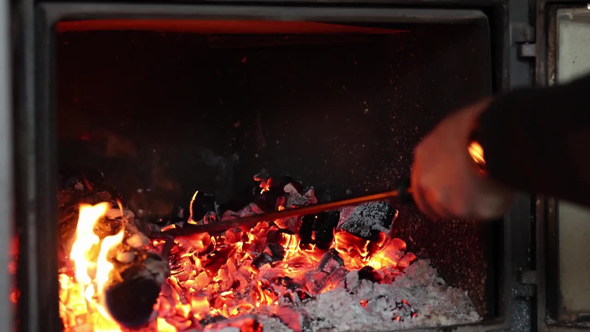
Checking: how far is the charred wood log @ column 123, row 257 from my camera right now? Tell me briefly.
Somewhere near 720 mm.
